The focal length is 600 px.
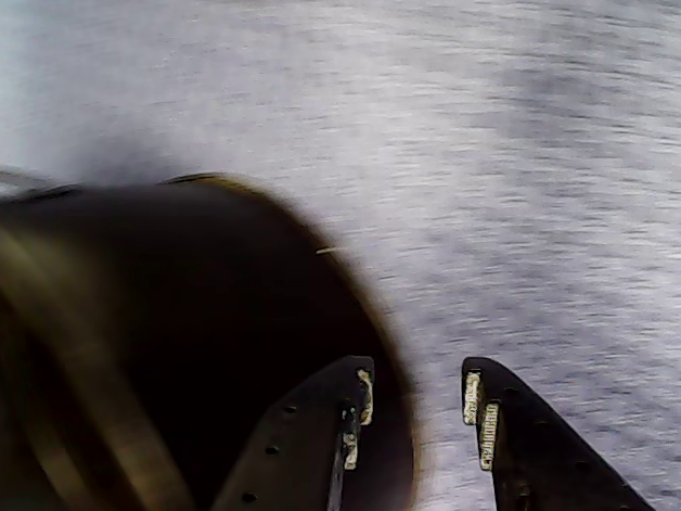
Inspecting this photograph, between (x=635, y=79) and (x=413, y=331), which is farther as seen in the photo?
(x=413, y=331)

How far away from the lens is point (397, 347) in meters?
0.195

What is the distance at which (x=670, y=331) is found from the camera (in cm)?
13.2

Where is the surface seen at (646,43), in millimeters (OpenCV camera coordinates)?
(72, -51, 116)

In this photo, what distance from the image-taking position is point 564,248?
0.148 meters

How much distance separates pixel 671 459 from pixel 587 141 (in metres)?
0.094

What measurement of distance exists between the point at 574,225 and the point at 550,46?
47mm

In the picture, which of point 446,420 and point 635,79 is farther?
point 446,420

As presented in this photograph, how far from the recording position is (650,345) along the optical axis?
0.137 meters

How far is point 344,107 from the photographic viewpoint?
0.182 m

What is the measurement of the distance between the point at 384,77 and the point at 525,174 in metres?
0.051

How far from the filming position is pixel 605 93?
0.419ft

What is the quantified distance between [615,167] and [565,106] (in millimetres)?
20

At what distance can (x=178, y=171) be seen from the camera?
24.3cm

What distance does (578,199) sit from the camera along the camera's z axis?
0.141 meters

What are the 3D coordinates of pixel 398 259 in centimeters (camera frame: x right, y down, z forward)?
(1.8, 0.1, 18.6)

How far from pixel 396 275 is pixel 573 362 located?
0.063m

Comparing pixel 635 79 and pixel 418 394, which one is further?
pixel 418 394

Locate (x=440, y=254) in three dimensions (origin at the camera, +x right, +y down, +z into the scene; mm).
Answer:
(29, 0, 175)

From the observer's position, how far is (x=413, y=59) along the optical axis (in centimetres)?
16.1
